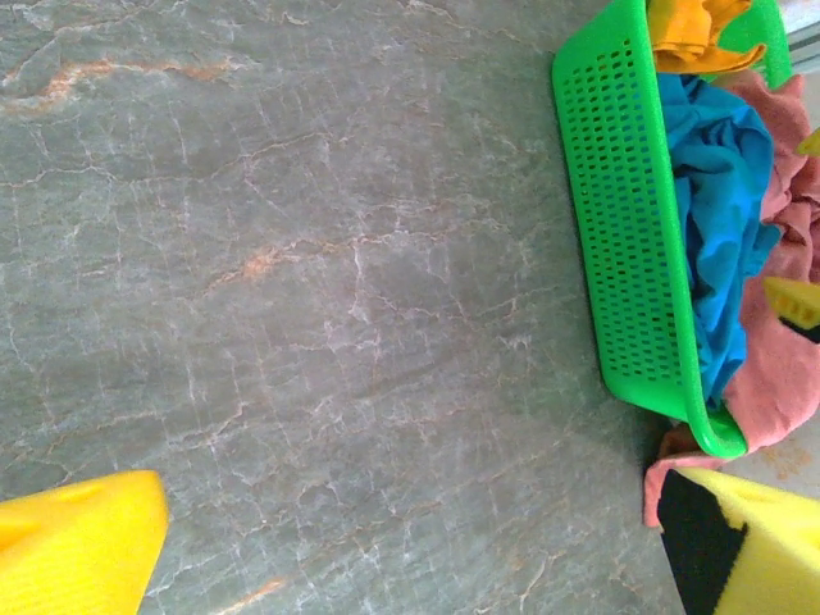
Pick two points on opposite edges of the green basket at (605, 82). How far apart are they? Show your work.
Real size ≈ 29.6 cm
Edge pixels: (587, 25), (676, 417)
Apparent size = √((676 - 587)² + (417 - 25)²) = 402 px
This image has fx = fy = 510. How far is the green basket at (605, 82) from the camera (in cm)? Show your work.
Depth = focal length · real size / apparent size = 510 · 29.6 / 402 = 37.6 cm
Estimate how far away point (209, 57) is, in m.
0.253
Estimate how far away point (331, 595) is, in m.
0.282
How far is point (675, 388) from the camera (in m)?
0.362
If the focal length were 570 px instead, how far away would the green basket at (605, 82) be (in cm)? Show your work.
Depth = focal length · real size / apparent size = 570 · 29.6 / 402 = 42.0 cm
